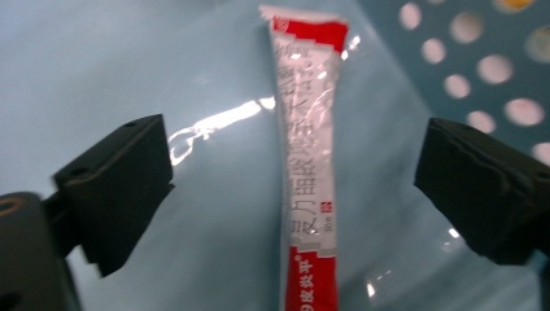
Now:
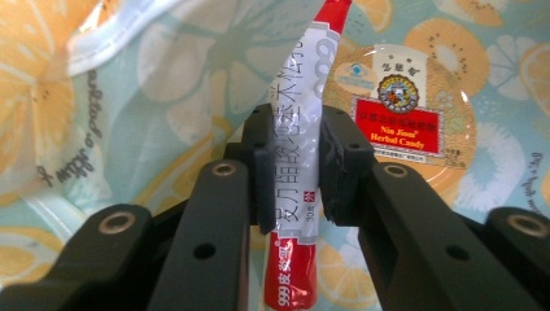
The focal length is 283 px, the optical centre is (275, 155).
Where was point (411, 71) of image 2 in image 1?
out of view
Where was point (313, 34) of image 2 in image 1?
moved
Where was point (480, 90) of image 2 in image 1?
out of view
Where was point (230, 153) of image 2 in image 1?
on the gripper
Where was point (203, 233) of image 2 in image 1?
on the gripper
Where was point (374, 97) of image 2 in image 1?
out of view
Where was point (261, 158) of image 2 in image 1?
moved
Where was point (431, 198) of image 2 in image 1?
on the gripper
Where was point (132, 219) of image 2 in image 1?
on the gripper
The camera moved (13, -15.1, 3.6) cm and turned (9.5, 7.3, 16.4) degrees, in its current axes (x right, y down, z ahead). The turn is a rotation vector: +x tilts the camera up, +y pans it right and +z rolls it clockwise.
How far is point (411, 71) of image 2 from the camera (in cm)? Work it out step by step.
In image 1: out of view, so can't triangulate
Depth by eye ≈ 12.2 cm
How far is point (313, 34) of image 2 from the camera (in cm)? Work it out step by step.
In image 1: it moved, so can't triangulate
Depth by eye ≈ 8.6 cm
